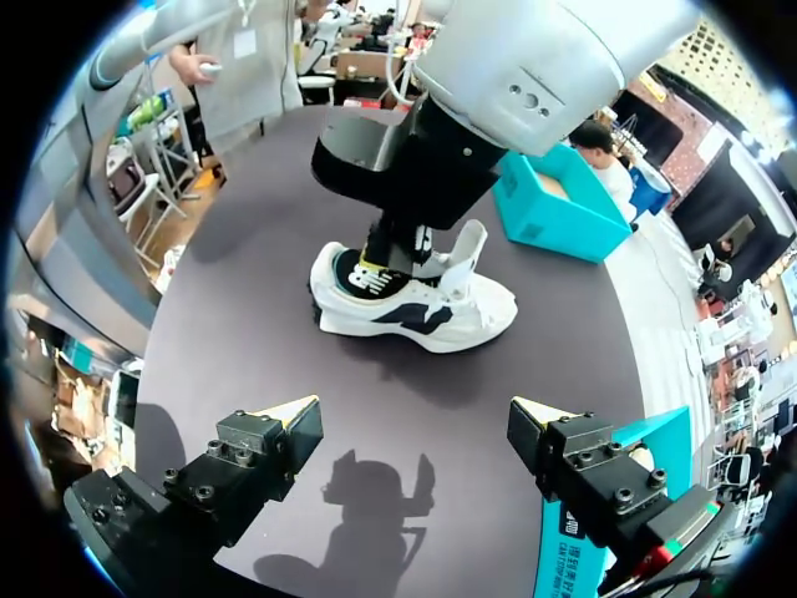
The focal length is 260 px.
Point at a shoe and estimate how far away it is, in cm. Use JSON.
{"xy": [446, 308], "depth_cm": 32.0}
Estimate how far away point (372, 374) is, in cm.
33.3
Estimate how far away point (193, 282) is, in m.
0.324
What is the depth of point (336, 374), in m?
0.322
